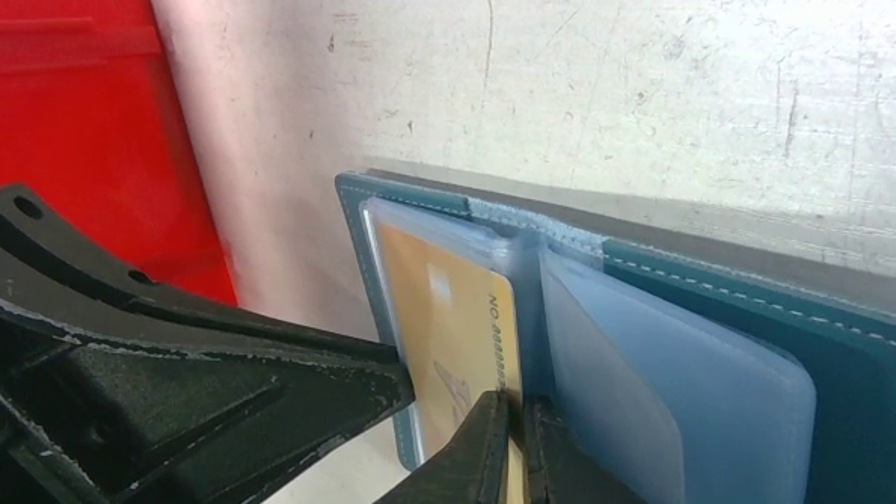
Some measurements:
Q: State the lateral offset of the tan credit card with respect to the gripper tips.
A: 0.015 m left
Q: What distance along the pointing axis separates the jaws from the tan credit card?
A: 0.021 m
